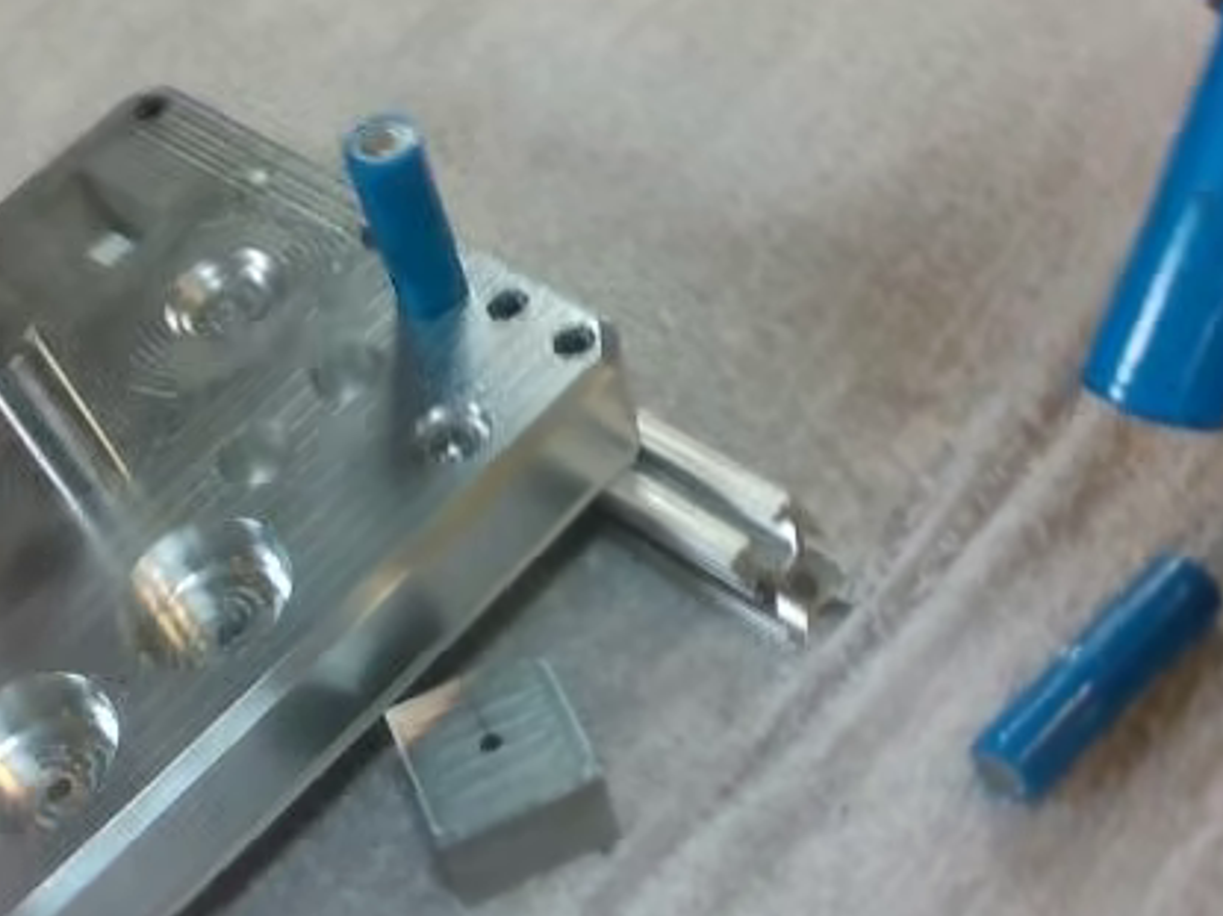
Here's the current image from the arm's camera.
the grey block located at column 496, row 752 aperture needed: 1.5 inches
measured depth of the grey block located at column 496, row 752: 15.6 inches
